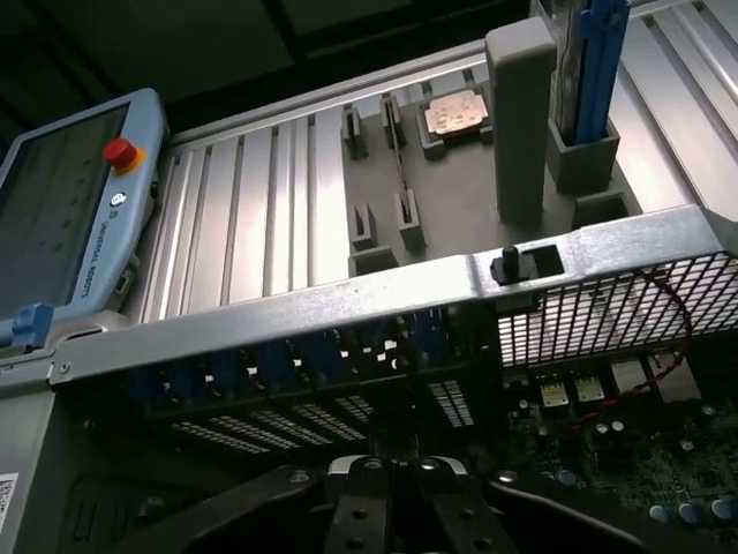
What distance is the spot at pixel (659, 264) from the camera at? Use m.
0.125

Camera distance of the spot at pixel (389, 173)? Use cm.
40.2

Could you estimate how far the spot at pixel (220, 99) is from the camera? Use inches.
66.0

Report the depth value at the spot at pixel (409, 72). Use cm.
47.0

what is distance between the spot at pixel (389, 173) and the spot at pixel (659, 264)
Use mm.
298

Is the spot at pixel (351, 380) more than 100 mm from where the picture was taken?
Yes.

